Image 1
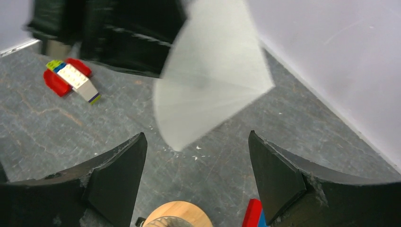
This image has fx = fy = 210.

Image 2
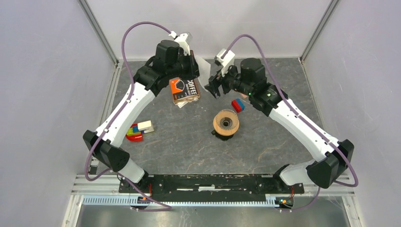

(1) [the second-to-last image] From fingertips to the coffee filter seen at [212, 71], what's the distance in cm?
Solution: 5.0 centimetres
